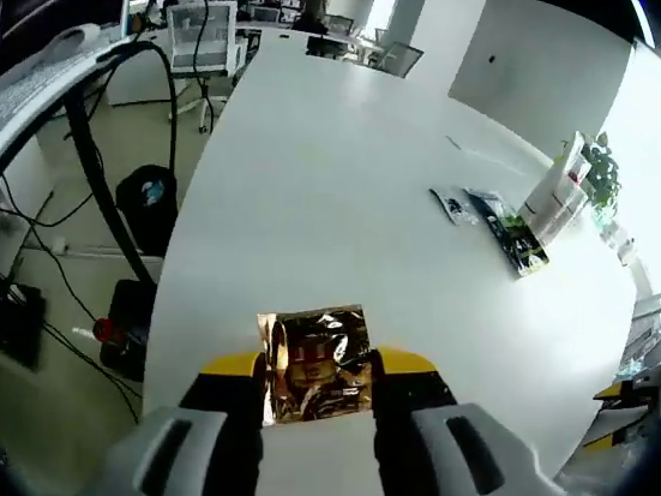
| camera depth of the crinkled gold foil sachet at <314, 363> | 10.1 centimeters. |
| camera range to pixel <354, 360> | 10.5 centimeters. |
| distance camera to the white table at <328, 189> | 24.8 centimeters. |
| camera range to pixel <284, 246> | 19.3 centimeters. |
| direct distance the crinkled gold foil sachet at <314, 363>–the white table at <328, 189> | 18.3 centimeters. |
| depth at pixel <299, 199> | 22.9 centimeters. |
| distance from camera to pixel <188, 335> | 13.3 centimeters. |
